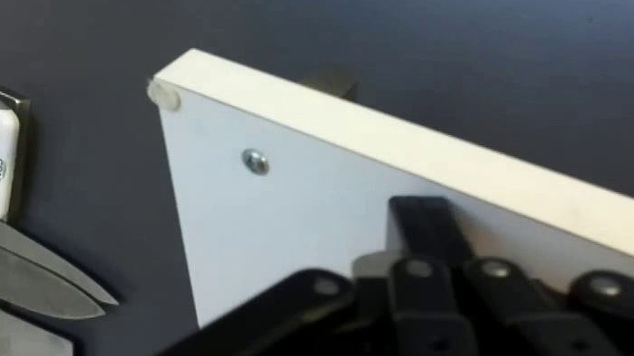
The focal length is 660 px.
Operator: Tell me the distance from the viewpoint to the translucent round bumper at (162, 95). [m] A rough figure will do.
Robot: 0.20 metres
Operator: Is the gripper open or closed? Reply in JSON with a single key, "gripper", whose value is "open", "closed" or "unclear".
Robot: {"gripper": "unclear"}
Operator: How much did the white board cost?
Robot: I can't tell what the board cost from a photo.
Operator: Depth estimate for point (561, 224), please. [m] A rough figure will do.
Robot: 0.15 metres
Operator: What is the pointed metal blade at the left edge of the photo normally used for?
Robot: A blade like that is normally used for cutting things.
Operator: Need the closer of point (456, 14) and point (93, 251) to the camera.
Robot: Point (456, 14)
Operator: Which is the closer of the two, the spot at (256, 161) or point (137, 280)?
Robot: The spot at (256, 161)
